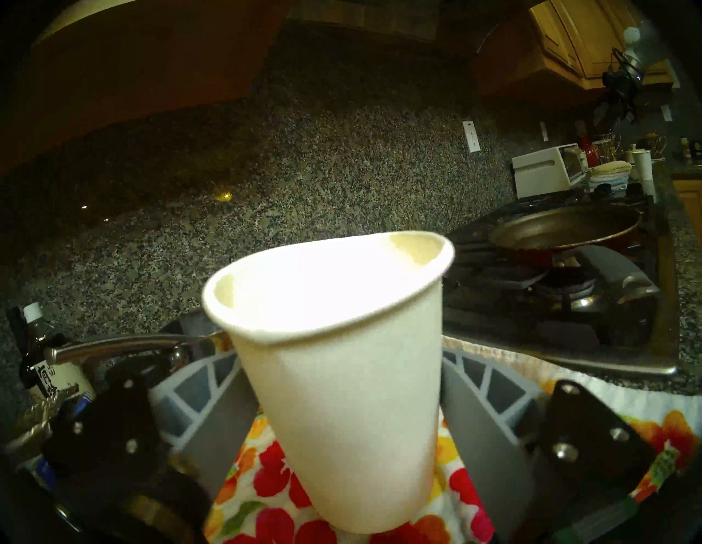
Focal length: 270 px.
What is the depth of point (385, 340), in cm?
6.2
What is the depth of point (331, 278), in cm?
11.8
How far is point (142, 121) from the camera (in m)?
0.40
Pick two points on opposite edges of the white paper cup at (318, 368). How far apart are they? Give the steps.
Physical size ~ 10.2 cm
Endpoints: (307, 493), (331, 239)
Size in the image = sqrt((331 - 307)**2 + (493 - 239)**2) = 255 px
